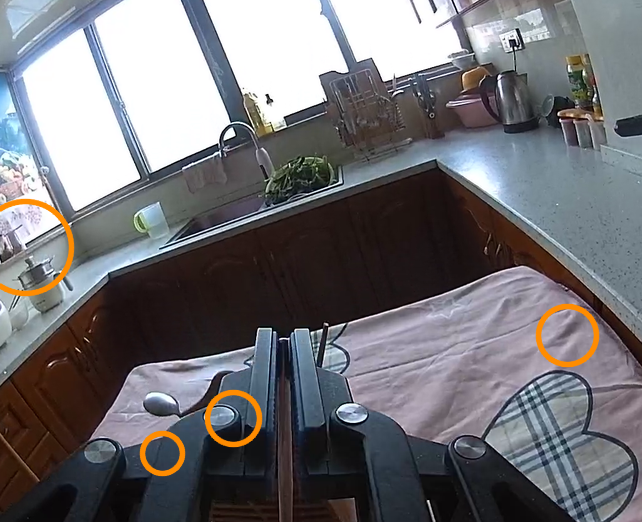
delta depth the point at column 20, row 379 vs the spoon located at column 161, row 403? 57 centimeters
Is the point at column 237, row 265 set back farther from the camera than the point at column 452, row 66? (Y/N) N
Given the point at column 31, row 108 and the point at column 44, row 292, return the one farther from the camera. the point at column 31, row 108
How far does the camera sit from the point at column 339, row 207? 136 centimeters
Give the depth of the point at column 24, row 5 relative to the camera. 123 centimeters
